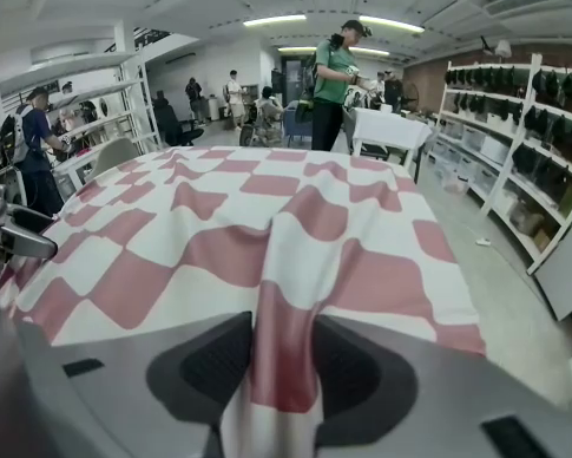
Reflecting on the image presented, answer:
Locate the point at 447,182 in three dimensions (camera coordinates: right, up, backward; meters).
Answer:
(2.286, 0.657, -1.951)

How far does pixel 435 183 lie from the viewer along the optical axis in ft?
6.962

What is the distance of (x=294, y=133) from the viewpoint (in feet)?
9.492

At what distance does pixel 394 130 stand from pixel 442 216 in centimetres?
105.3

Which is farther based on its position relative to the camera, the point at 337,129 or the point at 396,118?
the point at 337,129

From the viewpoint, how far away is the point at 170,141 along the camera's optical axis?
2439 mm

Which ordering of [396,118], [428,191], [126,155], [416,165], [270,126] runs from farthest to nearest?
[270,126] > [428,191] > [416,165] > [396,118] > [126,155]

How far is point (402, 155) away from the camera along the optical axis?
1.523m

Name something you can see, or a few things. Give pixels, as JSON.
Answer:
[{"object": "tablecloth", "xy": [283, 337]}]

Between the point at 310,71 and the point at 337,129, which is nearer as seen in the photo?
the point at 310,71

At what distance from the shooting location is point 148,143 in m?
2.480

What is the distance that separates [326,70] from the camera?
1.214m

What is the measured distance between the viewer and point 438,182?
7.076 feet

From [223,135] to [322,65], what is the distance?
3.561 metres

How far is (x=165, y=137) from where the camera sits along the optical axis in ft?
7.795

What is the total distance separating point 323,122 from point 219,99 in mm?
5095

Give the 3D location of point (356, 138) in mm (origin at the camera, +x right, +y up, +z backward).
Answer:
(624, 796, -1403)

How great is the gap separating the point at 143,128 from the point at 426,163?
5.232 meters
